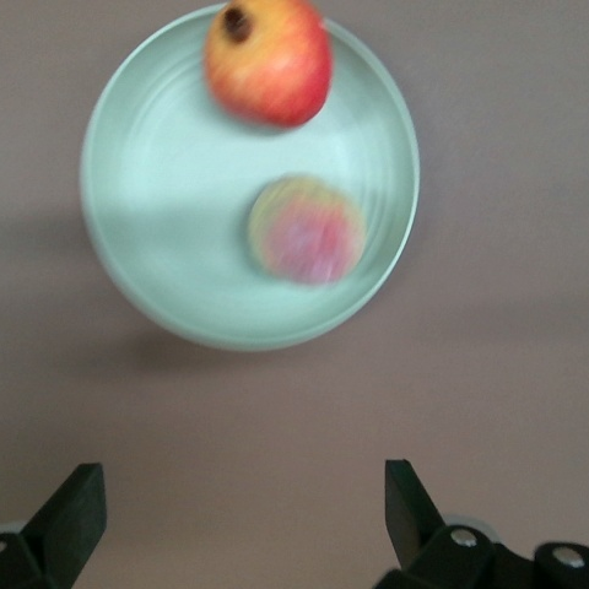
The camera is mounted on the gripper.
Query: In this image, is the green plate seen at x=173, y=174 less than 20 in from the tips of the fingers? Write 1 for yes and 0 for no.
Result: 1
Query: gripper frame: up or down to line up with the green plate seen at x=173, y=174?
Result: up
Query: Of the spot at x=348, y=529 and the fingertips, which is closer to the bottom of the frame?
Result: the spot at x=348, y=529
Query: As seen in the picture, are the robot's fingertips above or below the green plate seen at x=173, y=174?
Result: below
